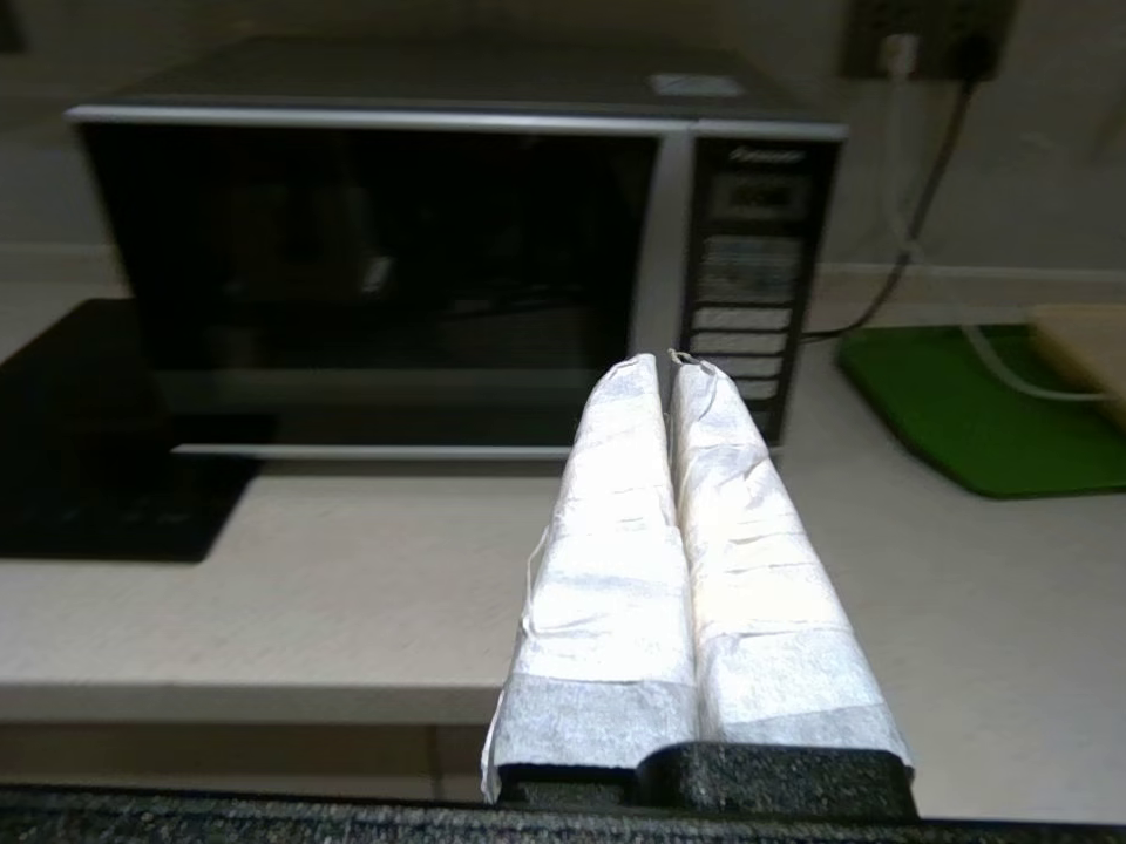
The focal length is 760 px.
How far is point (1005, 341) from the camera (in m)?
0.85
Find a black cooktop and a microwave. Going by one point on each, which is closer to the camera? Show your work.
Black cooktop: at (36, 472), depth ~ 61.0 cm
Microwave: at (427, 224), depth ~ 49.8 cm
Compare the depths: 49.8 < 61.0
Answer: microwave
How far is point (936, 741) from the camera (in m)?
0.43
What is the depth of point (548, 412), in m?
0.58
